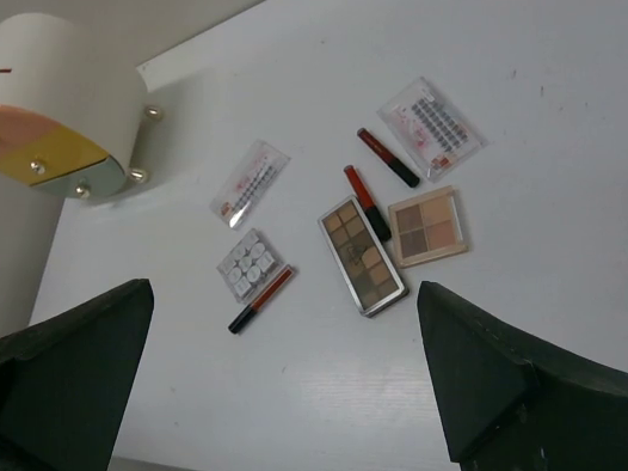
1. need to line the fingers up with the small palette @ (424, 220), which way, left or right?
Right!
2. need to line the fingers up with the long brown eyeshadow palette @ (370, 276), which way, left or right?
Right!
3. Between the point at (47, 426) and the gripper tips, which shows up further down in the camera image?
The point at (47, 426) is further down in the camera image.
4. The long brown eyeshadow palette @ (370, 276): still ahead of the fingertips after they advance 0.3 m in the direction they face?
No
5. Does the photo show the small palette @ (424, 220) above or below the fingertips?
In the photo, the small palette @ (424, 220) is above the fingertips.
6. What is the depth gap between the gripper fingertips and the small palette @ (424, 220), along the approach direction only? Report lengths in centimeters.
22.6 cm more.
